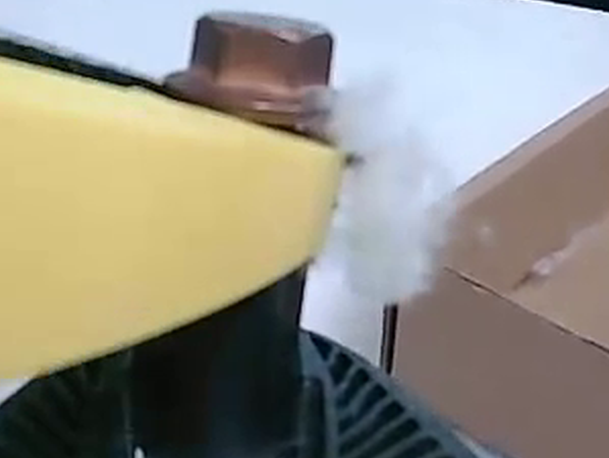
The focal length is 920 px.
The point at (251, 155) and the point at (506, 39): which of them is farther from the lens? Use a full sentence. For the point at (251, 155) versus the point at (506, 39), the deeper object is the point at (506, 39).
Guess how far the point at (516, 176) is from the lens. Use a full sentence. The range from the camera to the point at (516, 176) is 9.1 in.
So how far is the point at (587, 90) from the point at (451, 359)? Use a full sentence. Going straight from the point at (587, 90) to the point at (451, 359) covers 8.3 in.
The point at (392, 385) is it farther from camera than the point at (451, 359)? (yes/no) No
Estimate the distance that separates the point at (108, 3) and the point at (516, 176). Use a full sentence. The actual distance between the point at (108, 3) and the point at (516, 176) is close to 13.1 in.
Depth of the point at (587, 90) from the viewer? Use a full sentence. The distance from the camera to the point at (587, 90) is 14.8 in.
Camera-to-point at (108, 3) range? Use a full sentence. The depth of the point at (108, 3) is 19.7 in.
